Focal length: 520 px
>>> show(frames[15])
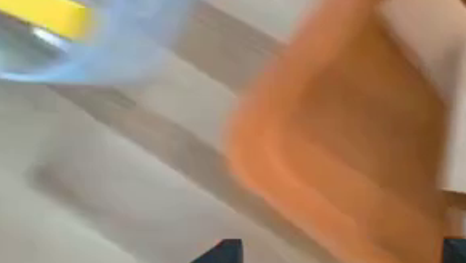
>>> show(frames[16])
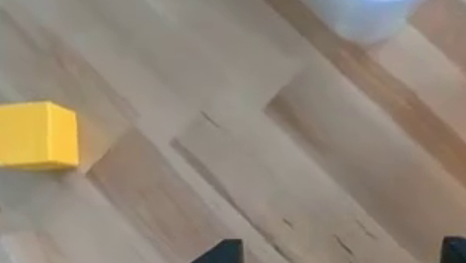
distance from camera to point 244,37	0.287 m
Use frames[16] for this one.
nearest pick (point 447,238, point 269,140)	point 447,238
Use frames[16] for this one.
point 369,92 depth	0.270 m
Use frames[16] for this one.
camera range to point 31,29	0.307 m
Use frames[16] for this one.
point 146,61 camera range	0.293 m
